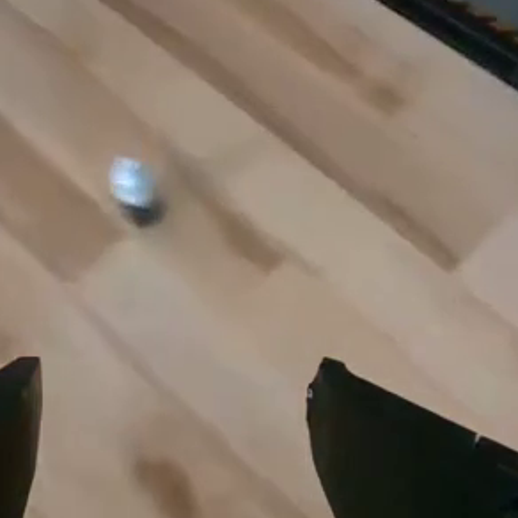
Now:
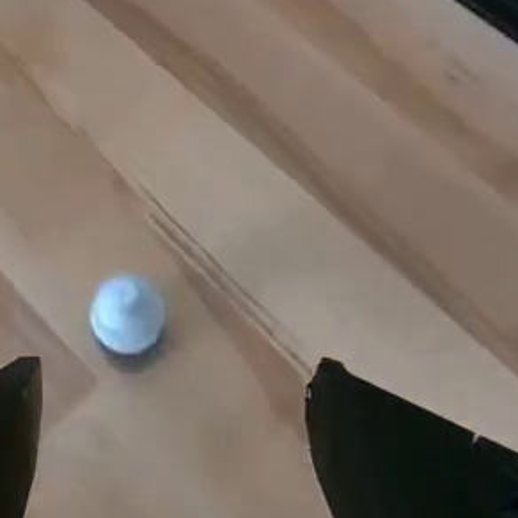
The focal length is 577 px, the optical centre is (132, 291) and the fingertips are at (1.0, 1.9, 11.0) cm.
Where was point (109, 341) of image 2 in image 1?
[127, 196]
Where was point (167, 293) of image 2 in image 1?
[165, 181]
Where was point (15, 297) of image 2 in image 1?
[80, 192]
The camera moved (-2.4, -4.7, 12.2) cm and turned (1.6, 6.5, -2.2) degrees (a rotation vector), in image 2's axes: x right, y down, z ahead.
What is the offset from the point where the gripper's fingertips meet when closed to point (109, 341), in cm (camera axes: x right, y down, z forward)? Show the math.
In image 1: (127, 196)
Lens distortion: small
Without the rotation = (127, 196) rotated by (-1.6, -6.5, 2.2) degrees = (65, 210)
Disparity in y = 210 - 341 = -131 px
Pixels from centre = 210 - 291 = -81 px
Depth = (focal length × move down - pixels from centre × move ahead) / disparity = (577 × (-4.7) - (-81) × 12.2) / (-131) = (-2711.9 - (-988.2)) / (-131) = -1723.7 / (-131) = 13.2 cm
Right of the camera = (x - centre x) × depth / focal length = (109 - 132) × 13.2 / 577 = -0.5 cm
Down from the camera = (y - centre y) × depth / focal length = (341 - 291) × 13.2 / 577 = 1.1 cm
From the fingertips = (right, down, depth) - fingertips = (-0.5, 1.1, 13.2) - (1.0, 1.9, 11.0) = (-1.5, -0.8, 2.2) cm
Between the fingers? no
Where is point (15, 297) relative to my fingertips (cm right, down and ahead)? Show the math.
In image 1: (80, 192)
Lens distortion: small
Without the rotation = (80, 192) rotated by (-1.6, -6.5, 2.2) degrees = (17, 204)
Disparity in y = 204 - 297 = -93 px
Pixels from centre = 204 - 291 = -87 px
Depth = (focal length × move down - pixels from centre × move ahead) / disparity = (577 × (-4.7) - (-87) × 12.2) / (-93) = (-2711.9 - (-1061.4)) / (-93) = -1650.5 / (-93) = 17.7 cm
Right of the camera = (x - centre x) × depth / focal length = (15 - 132) × 17.7 / 577 = -3.6 cm
Down from the camera = (y - centre y) × depth / focal length = (297 - 291) × 17.7 / 577 = 0.2 cm
From the fingertips = (right, down, depth) - fingertips = (-3.6, 0.2, 17.7) - (1.0, 1.9, 11.0) = (-4.6, -1.7, 6.7) cm
Between the fingers? no
